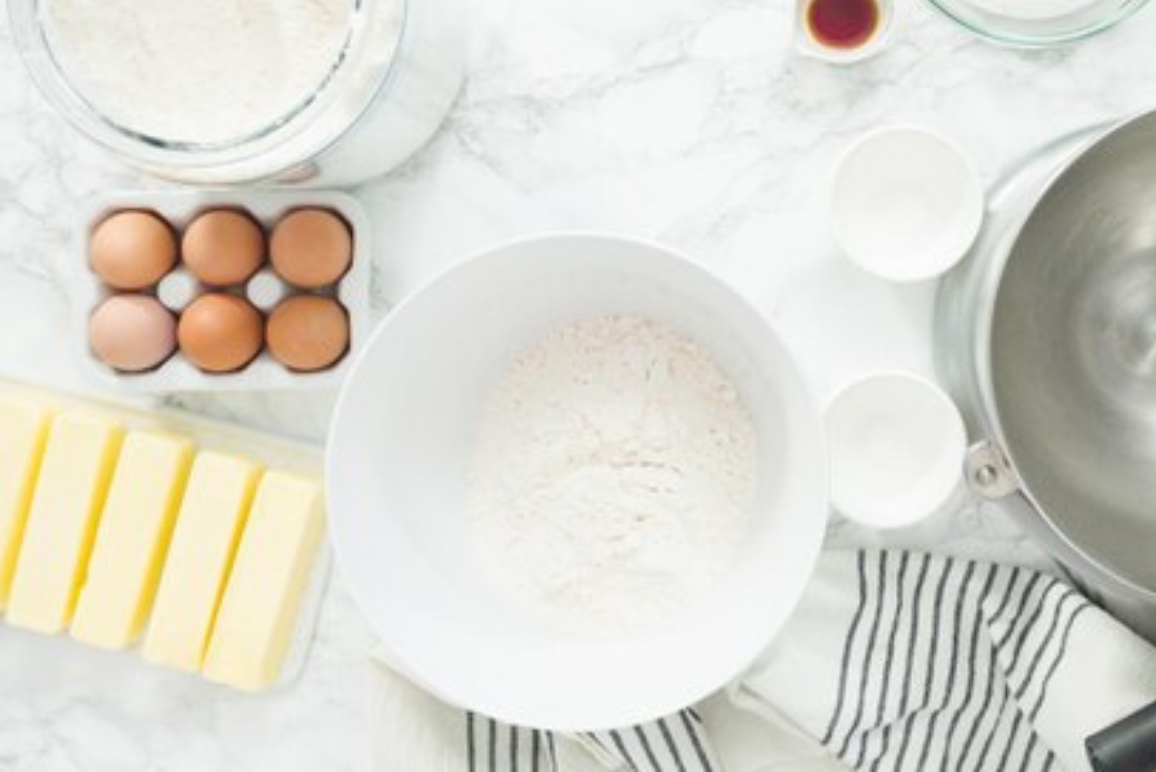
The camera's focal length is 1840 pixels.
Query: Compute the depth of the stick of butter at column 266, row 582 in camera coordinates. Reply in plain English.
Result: It's roughly 38.2 inches from the lens.
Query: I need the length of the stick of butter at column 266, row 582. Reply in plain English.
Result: That's around 4.5 inches.
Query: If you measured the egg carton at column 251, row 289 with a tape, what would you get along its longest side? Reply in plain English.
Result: I'd guess 6.0 inches.
